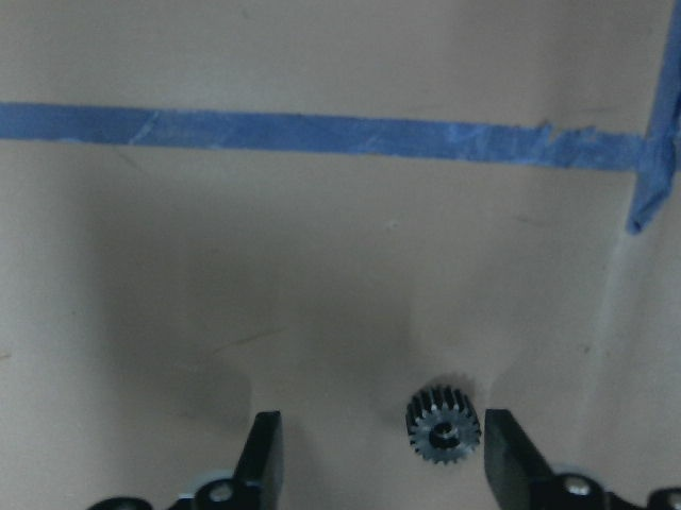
Operator: Lateral shift needed to align the end effector with the bearing gear at (443, 425)? Roughly is fine.
Robot: 2 centimetres to the right
Operator: depth from camera for the bearing gear at (443, 425)
Options: 26 centimetres | 15 centimetres
Robot: 15 centimetres
